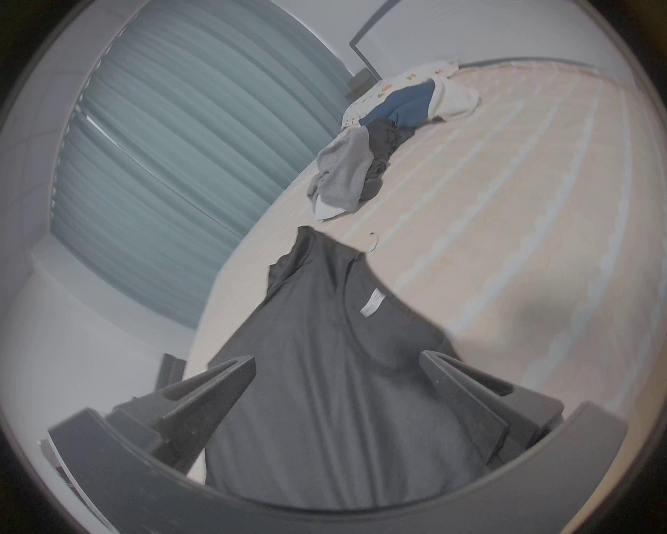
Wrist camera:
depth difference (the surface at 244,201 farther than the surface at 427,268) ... 120.7cm.
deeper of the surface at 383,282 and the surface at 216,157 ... The surface at 216,157.
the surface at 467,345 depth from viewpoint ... 12.0cm.
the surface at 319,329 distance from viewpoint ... 24.2cm.
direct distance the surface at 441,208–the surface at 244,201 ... 156.5cm.
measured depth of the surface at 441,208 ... 21.0cm.
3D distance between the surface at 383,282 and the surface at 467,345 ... 11.7cm.
